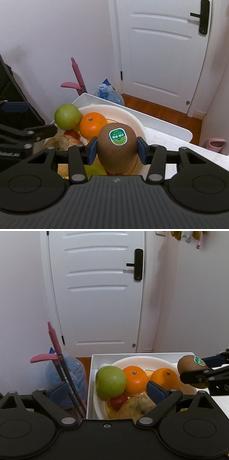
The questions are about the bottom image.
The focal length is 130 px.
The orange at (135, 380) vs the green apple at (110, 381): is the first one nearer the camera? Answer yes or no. No
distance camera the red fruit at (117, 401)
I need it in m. 0.21 m
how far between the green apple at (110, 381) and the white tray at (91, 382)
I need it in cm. 6 cm
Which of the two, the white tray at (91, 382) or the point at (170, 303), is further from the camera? The point at (170, 303)
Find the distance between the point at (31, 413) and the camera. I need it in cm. 6 cm
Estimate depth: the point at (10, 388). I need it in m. 0.50 m
